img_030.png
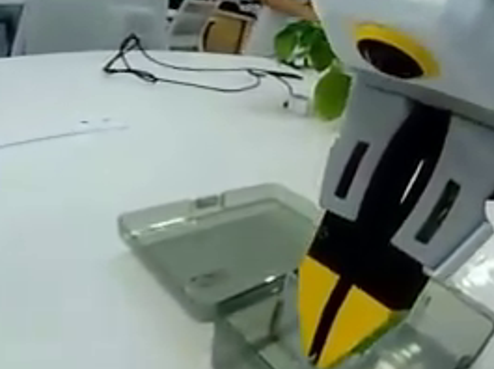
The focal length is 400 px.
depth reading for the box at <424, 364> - 229 mm
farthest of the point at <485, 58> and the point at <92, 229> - The point at <92, 229>
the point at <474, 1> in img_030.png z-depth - 83 mm
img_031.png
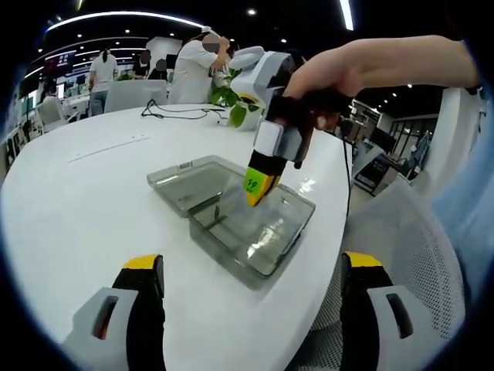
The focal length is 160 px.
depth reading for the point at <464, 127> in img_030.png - 130 mm
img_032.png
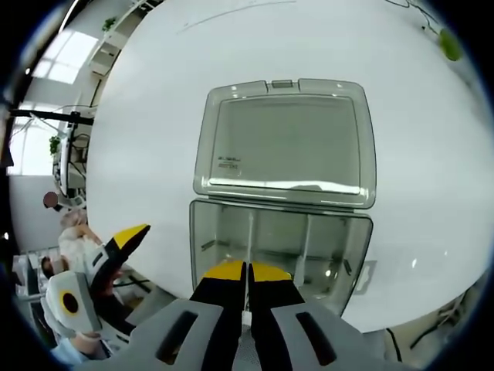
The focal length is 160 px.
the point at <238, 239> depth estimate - 180 mm
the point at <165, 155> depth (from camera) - 218 mm
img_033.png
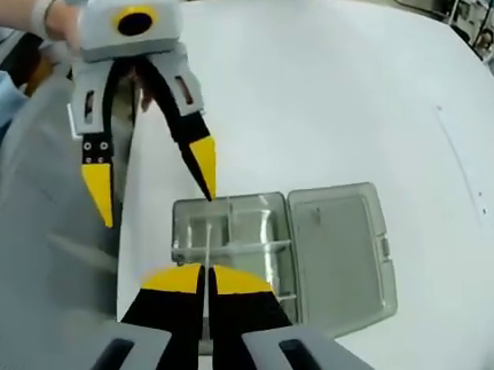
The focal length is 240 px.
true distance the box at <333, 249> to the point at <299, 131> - 173 mm
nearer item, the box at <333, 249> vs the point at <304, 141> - The box at <333, 249>
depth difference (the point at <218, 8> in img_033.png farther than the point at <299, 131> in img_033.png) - 171 mm
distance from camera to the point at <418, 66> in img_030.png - 105 mm
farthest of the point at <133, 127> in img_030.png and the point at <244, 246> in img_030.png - The point at <133, 127> in img_030.png
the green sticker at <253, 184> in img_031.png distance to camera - 173 mm
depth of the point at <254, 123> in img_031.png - 707 mm
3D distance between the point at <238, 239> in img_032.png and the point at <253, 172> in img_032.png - 81 mm
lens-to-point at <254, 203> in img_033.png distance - 253 mm
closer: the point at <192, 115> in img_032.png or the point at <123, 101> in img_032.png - The point at <192, 115> in img_032.png
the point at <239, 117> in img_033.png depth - 345 mm
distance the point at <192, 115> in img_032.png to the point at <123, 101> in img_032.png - 286 mm
